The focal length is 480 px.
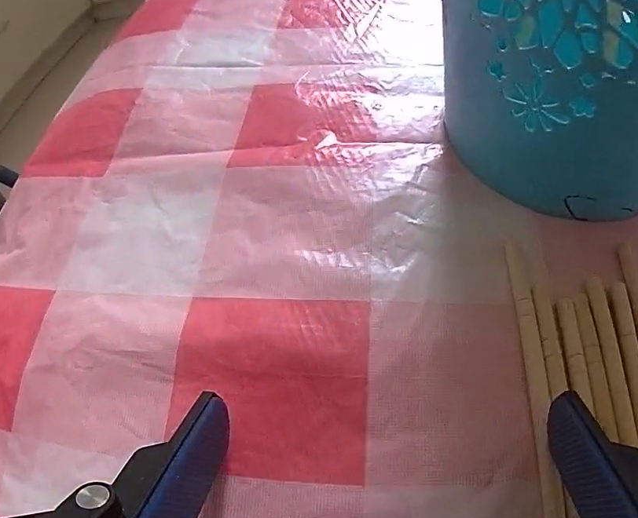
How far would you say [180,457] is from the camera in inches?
3.63

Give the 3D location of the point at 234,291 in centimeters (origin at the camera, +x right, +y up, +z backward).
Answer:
(-2.7, -1.0, -15.1)

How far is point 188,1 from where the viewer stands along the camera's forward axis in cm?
27.5

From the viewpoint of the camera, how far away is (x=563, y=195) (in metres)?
0.145

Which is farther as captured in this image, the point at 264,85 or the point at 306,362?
the point at 264,85

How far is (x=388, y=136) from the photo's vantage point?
0.605 ft

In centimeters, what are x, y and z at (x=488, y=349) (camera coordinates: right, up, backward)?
(4.8, -2.6, -13.0)

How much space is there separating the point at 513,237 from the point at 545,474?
0.257 ft

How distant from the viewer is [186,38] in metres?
0.246

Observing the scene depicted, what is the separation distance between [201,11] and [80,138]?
0.117 m

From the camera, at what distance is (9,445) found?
0.126m

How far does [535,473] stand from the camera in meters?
0.108

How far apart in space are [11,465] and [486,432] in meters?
0.146

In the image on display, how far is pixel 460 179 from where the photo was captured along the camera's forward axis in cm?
16.9

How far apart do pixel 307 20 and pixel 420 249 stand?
16.4cm

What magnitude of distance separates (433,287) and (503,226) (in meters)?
0.036

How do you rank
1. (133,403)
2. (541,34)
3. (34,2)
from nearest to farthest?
(541,34) < (133,403) < (34,2)

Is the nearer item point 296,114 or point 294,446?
point 294,446

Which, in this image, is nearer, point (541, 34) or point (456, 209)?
point (541, 34)

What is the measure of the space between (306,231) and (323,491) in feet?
0.275

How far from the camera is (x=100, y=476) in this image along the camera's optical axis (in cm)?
12.0

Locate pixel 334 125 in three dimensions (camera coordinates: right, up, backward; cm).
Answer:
(0.5, 5.4, -19.1)

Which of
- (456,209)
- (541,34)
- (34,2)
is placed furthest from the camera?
(34,2)
